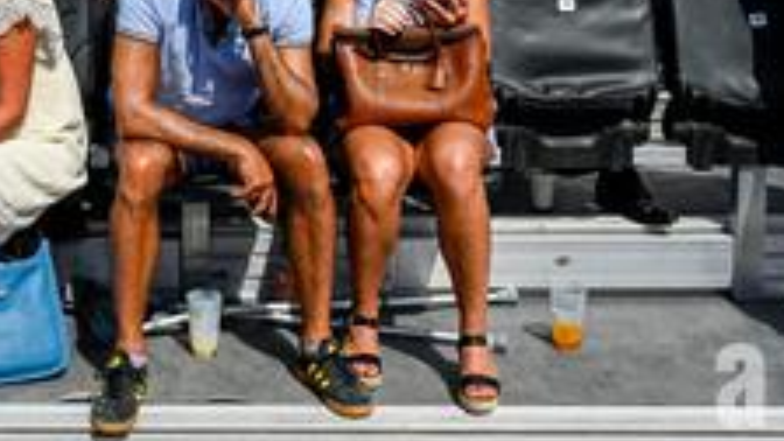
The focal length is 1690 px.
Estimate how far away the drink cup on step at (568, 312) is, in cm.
462.5
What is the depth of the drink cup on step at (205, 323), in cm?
453.5
